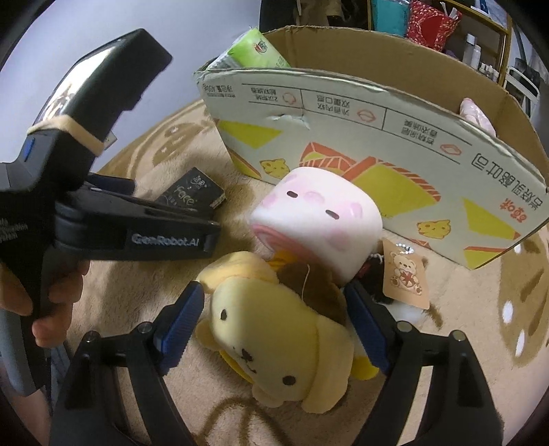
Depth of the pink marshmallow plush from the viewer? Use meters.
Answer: 0.106
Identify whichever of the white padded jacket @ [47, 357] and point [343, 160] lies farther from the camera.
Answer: Not in view.
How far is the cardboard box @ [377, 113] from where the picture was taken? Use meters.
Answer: 0.075
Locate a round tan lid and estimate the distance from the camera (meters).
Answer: Round tan lid not found.
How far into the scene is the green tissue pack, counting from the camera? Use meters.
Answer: 0.100
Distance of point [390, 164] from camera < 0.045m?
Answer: No.
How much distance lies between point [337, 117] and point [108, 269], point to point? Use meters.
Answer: 0.239
